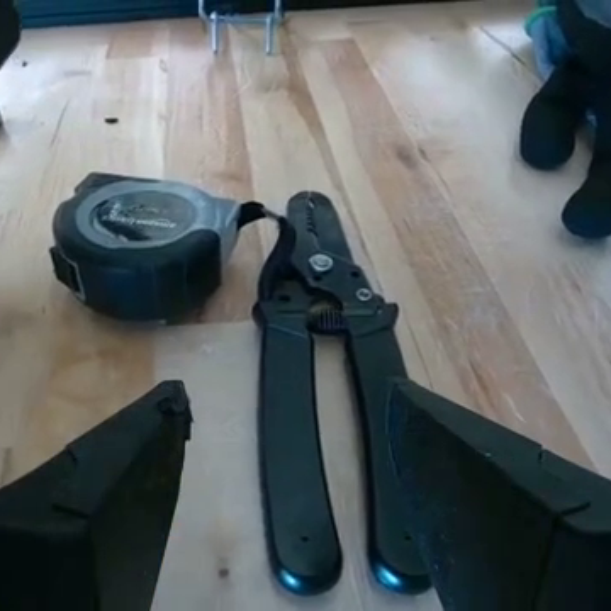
(1) my fingertips and the black pliers seen at column 289, row 403: how far apart in millimetres? Number only.
Solution: 61
(2) Vertical misalignment, gripper frame, to the tape measure seen at column 141, row 246: how much and which way in millimetres? Number only. Use signs: + is up.
Solution: +12
(3) depth of the tape measure seen at column 141, row 246
Report lengths in millimetres. Number only.
Solution: 184
(4) How far laterally do the gripper fingers have to travel to be aligned with the tape measure seen at column 141, row 246 in millimetres? Number only. Use signs: + is right.
Solution: -44
